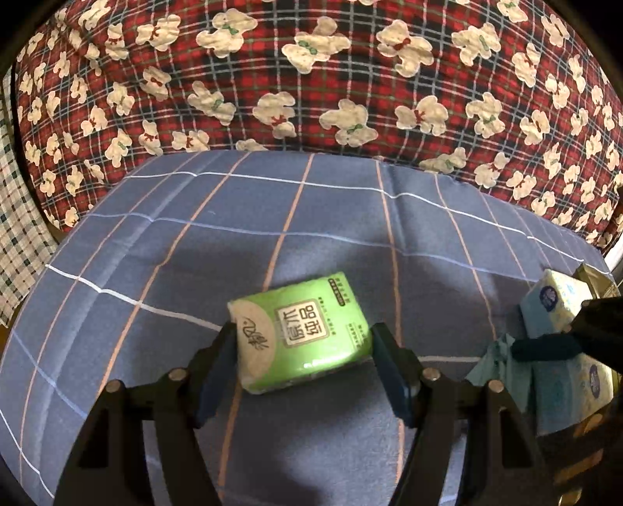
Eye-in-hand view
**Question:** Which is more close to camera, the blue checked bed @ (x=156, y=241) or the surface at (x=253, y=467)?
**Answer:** The surface at (x=253, y=467) is closest.

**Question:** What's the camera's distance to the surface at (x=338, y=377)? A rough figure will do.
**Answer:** It's 120 mm away.

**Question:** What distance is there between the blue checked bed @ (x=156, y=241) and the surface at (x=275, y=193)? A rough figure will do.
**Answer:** The distance is about 128 mm.

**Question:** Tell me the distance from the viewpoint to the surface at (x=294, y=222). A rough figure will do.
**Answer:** It's about 206 mm away.

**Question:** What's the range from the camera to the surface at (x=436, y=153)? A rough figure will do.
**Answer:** Approximately 276 mm.

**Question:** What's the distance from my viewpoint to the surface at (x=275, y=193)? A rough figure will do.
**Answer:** The surface at (x=275, y=193) sits about 237 mm away.

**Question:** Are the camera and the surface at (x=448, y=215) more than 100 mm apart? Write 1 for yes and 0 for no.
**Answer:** 1

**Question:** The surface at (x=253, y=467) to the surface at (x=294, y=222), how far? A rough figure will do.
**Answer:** roughly 185 mm

